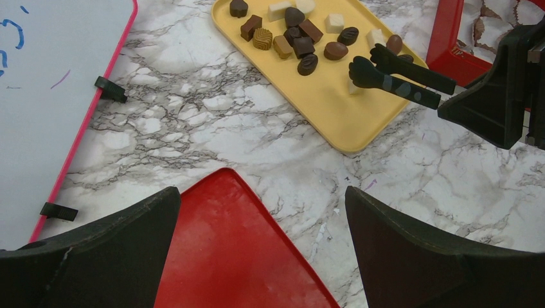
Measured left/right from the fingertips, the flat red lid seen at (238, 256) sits 3.6 cm left.
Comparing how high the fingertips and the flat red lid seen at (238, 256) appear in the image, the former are higher.
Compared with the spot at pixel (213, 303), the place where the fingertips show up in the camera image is higher.
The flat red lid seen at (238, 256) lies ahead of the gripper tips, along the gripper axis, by 3.9 cm.
